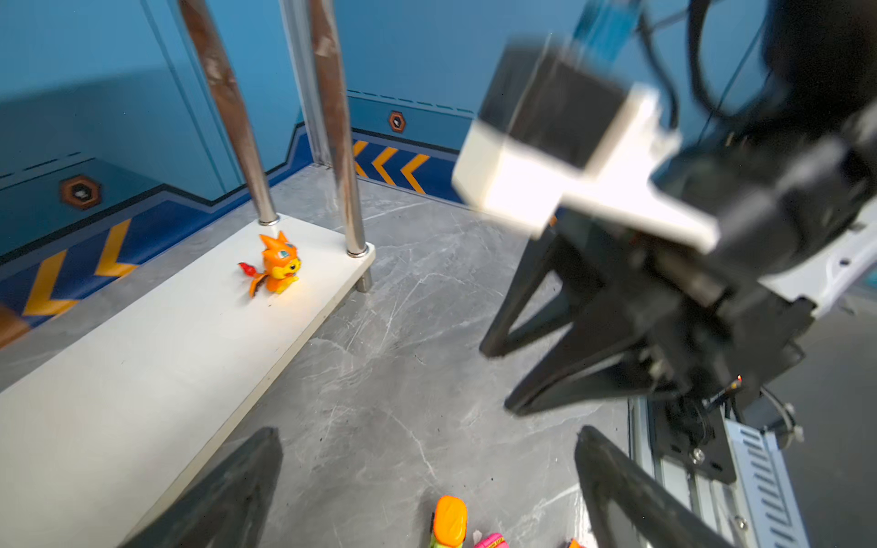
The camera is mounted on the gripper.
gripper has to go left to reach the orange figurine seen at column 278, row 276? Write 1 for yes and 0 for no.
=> 1
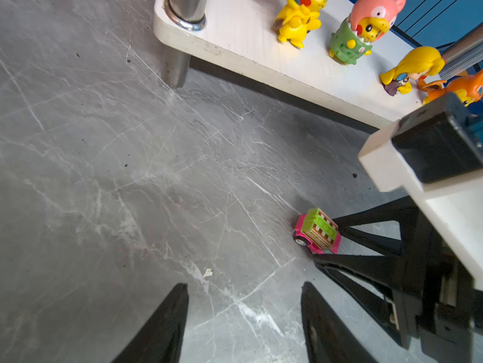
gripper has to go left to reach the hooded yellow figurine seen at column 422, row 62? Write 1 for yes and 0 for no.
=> 0
